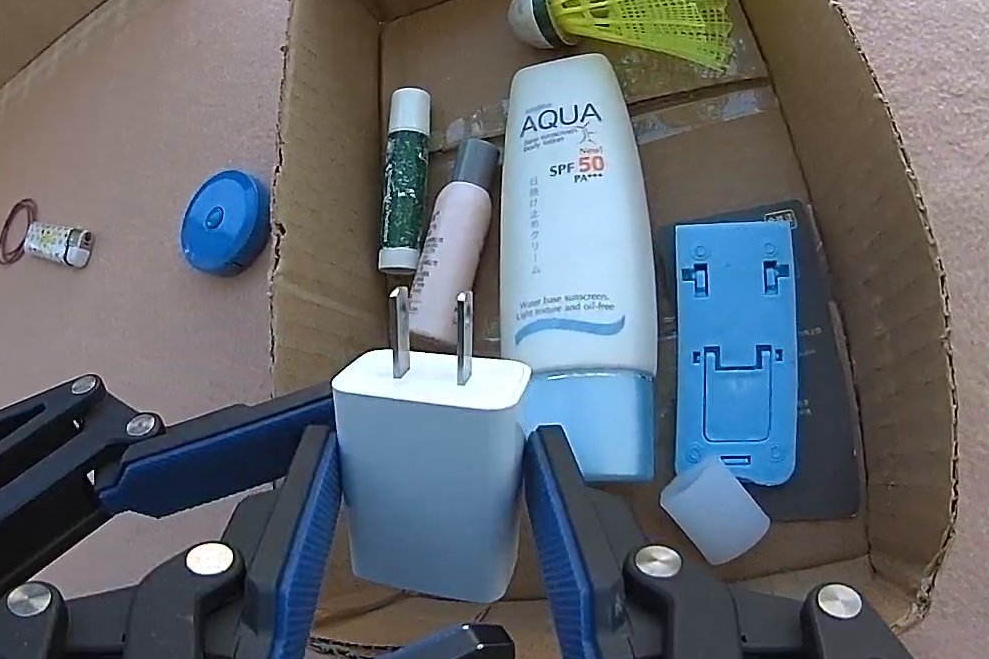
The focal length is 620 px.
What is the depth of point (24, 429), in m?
0.12
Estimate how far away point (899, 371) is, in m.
0.12
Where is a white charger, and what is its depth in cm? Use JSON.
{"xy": [429, 471], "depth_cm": 11.1}
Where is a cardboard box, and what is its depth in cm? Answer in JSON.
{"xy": [914, 231], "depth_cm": 10.9}
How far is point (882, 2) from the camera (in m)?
0.18
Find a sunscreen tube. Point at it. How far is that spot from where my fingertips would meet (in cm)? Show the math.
Where the fingertips would meet: at (433, 455), depth ≈ 12.9 cm
Sunscreen tube: at (574, 241), depth ≈ 17.2 cm
Ahead = object depth - fingertip depth = 17.2 - 12.9 = 4.3 cm
Right of the fingertips ≈ 4.0 cm
Down from the fingertips ≈ -4.9 cm
Distance = sqrt(ahead^2 + right^2 + down^2) = sqrt(4.3^2 + 4.0^2 + (-4.9)^2) = 7.6 cm
